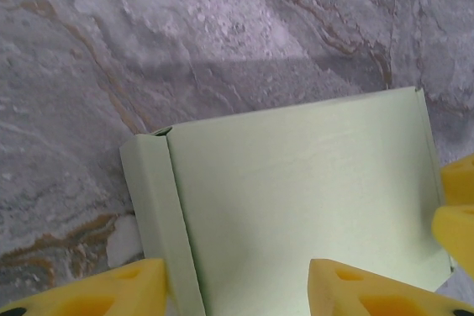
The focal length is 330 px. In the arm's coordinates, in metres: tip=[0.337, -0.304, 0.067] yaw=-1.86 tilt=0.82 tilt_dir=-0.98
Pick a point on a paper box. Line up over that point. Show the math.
Paper box: at (244, 197)
Where the gripper would land: (220, 271)
Gap right in the image ≈ 0.009 m
Gap up in the image ≈ 0.022 m
Image right, in the arm's axes = (cos(yaw), sin(yaw)) = (cos(-1.86), sin(-1.86)) = (-0.285, -0.958)
Image up, in the arm's axes = (-sin(yaw), cos(yaw)) = (0.958, -0.285)
Move = gap right × image right + gap up × image up = 0.009 × (-0.285, -0.958) + 0.022 × (0.958, -0.285) = (0.019, -0.015) m
New position = tip + move = (0.337, -0.304) + (0.019, -0.015) = (0.356, -0.319) m
Distance to move = √(0.019² + (-0.015)²) = 0.024 m
Lined up before moving (within 0.02 m)? 0.024 ≥ 0.02, so no
